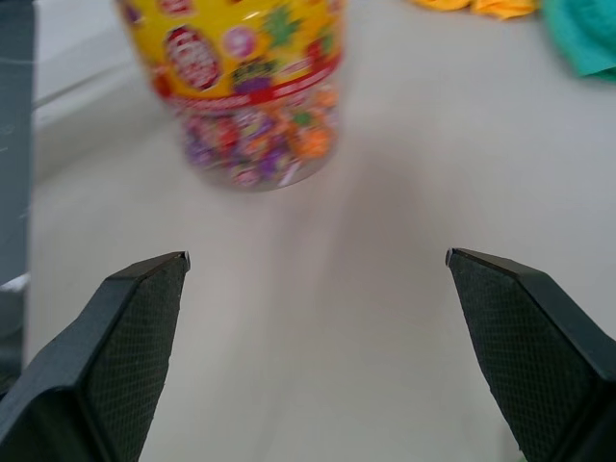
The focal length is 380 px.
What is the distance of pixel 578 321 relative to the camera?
0.062 metres

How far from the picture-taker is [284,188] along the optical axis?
1.006 feet

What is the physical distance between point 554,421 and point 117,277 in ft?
0.267

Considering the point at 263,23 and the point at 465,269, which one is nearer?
the point at 465,269

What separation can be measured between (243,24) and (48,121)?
27.8 centimetres

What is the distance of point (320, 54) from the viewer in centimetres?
25.0

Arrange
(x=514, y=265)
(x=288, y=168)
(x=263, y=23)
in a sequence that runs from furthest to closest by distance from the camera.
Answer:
(x=288, y=168), (x=263, y=23), (x=514, y=265)

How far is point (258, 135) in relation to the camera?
0.903ft

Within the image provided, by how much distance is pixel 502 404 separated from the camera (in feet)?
0.248

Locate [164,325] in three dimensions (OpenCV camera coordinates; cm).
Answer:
(-3.0, 2.1, 8.3)

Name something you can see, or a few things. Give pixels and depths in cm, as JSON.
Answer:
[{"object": "jar", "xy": [245, 82], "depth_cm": 23.8}]

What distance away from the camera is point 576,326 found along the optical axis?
0.062m

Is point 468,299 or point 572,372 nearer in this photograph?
point 572,372

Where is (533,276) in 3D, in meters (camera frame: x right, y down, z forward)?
(0.045, 0.009, 0.073)

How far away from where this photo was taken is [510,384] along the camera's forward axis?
0.240 feet

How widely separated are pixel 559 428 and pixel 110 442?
0.072 m

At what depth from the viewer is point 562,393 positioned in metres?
0.061

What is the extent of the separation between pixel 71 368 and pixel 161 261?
0.115 feet
